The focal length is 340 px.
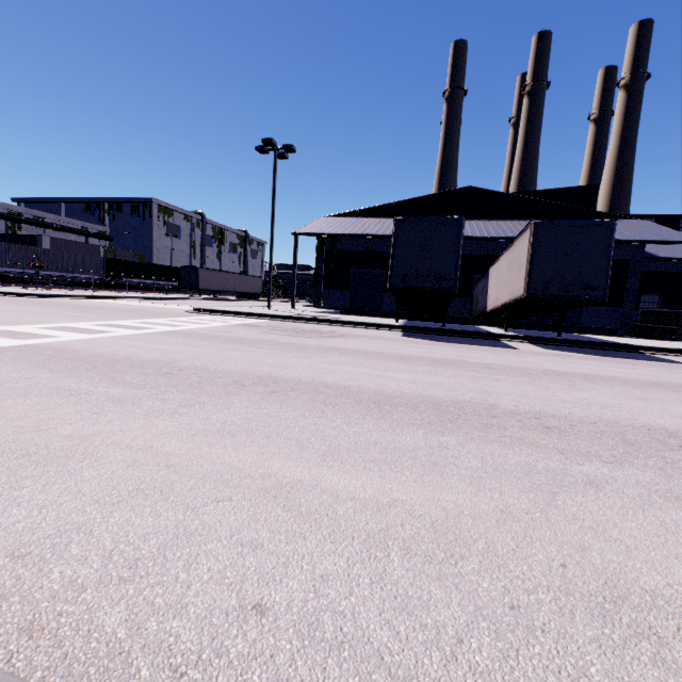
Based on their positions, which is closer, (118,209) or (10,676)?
(10,676)

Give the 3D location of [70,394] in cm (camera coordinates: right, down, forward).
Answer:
(-299, 60, 377)

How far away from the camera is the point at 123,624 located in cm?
127

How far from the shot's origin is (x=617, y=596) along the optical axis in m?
1.56

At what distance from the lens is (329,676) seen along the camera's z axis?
1144 mm

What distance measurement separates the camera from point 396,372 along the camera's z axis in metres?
6.22

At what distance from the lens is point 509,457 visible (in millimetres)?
2943

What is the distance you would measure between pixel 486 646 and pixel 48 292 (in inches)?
1269

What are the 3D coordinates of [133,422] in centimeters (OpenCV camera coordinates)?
(-191, 75, 313)

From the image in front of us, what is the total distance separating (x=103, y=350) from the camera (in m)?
6.40

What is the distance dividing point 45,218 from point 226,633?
6908 centimetres

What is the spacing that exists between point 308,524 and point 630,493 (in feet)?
7.72

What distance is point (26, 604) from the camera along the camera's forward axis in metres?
1.32

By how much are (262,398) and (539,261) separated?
1206cm

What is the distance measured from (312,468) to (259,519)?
0.66 meters

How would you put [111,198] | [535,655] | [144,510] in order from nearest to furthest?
[535,655] → [144,510] → [111,198]

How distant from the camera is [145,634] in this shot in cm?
124

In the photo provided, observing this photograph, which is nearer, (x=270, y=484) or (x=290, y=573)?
(x=290, y=573)

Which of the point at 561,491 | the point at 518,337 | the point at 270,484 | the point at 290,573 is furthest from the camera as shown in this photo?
the point at 518,337

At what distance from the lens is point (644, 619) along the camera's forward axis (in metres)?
1.44

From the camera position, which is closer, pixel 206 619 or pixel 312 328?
pixel 206 619

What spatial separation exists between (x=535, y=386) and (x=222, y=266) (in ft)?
264

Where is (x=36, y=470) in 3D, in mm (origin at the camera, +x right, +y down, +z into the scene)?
(-2002, 852, 2244)
